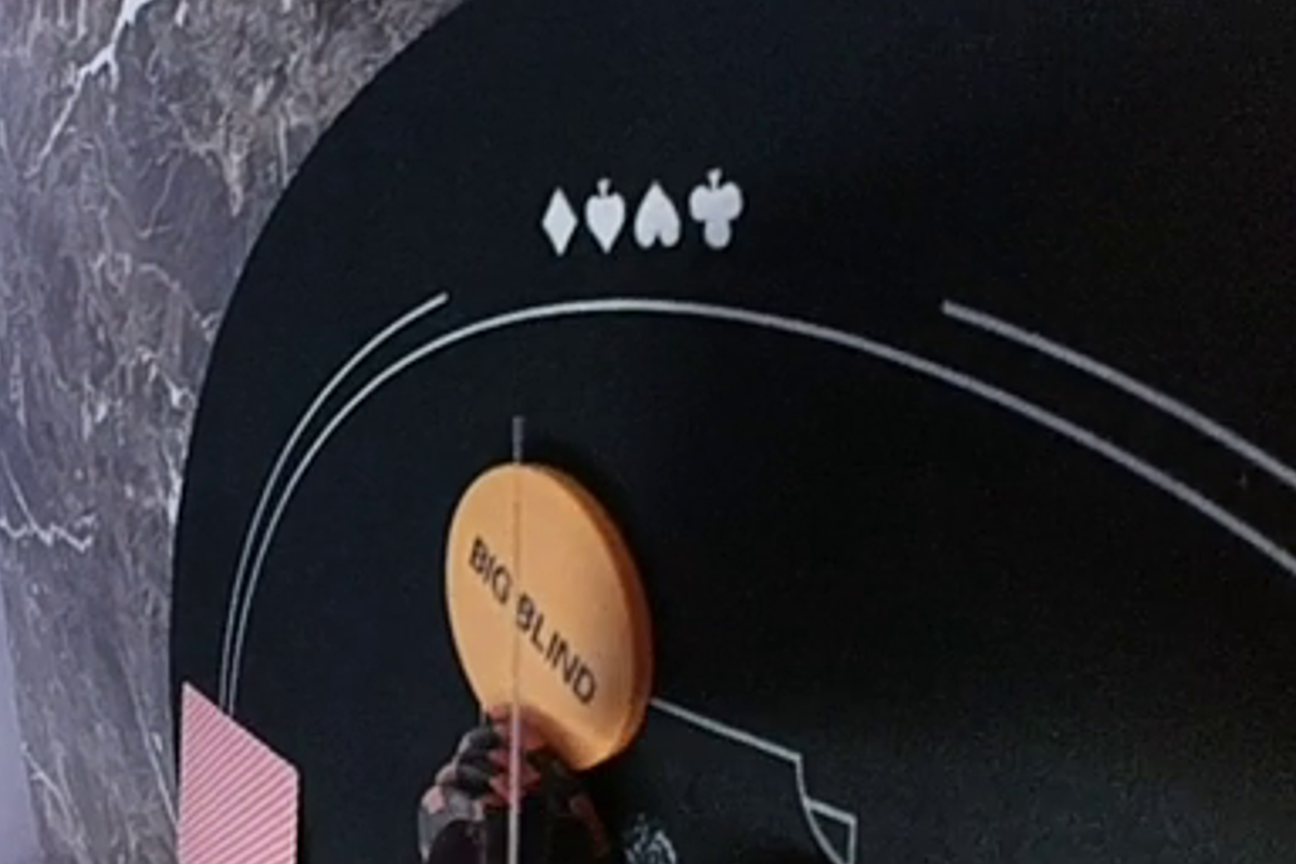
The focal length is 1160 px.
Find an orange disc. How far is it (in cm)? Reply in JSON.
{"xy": [551, 629], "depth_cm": 16.7}
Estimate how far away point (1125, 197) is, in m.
0.096
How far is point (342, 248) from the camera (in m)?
0.227
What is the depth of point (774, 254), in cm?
13.4
